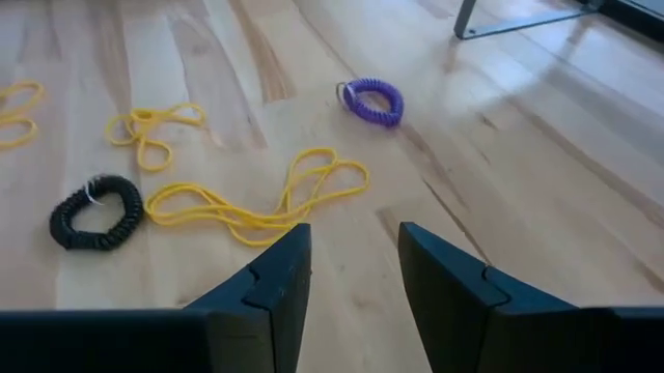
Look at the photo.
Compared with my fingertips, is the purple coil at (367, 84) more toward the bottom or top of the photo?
Top
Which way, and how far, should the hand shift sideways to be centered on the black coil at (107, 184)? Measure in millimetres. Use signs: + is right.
-148
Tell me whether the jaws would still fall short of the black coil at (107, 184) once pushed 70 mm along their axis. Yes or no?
Yes
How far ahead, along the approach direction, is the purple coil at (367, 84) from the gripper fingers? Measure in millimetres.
197
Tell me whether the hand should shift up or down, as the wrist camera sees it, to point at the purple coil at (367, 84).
up
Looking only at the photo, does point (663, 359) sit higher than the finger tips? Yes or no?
No
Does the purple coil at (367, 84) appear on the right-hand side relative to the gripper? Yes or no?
Yes
